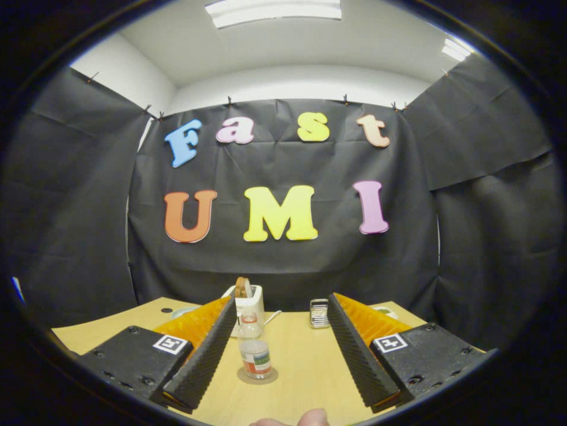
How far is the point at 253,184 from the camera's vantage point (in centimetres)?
96.1

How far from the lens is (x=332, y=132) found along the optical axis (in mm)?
1022

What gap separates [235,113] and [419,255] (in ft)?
4.814

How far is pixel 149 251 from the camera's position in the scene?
894mm

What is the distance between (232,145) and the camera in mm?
1033

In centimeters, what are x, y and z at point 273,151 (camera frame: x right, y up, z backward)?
(-5.5, 38.6, -100.6)

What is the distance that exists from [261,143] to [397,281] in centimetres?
110.3

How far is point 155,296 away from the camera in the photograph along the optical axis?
2.769 ft

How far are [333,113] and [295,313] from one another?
4.206 feet

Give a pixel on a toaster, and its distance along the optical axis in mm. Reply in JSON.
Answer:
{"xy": [250, 300], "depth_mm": 523}

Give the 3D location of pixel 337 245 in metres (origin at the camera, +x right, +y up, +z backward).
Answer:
(0.243, -0.164, -0.834)

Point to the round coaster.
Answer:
[273,377]

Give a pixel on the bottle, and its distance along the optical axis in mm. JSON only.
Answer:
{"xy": [254, 351], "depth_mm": 280}

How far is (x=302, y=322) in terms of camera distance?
588mm

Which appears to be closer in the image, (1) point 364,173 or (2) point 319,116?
(1) point 364,173

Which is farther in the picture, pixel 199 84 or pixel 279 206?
pixel 199 84

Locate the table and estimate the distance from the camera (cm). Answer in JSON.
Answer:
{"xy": [305, 361], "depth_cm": 33.8}

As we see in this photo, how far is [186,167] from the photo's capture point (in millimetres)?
1031

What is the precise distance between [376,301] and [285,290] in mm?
458

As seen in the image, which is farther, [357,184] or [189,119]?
[189,119]

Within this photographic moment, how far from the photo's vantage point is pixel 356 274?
81.3 centimetres
